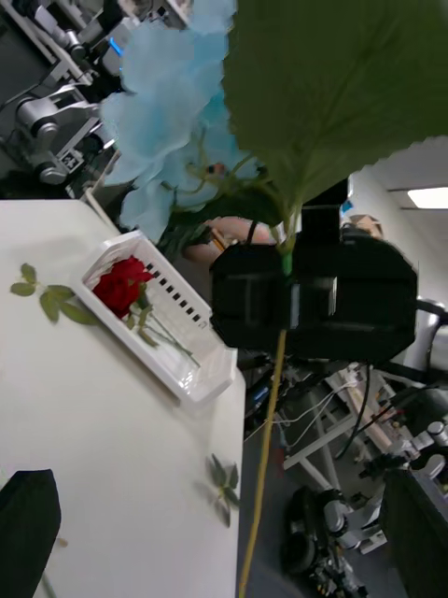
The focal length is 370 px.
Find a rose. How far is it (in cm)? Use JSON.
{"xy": [119, 290], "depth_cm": 69.7}
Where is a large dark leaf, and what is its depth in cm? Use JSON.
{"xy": [315, 96], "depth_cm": 12.2}
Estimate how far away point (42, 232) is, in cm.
75.3
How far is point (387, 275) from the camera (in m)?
0.196
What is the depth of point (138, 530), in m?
0.464
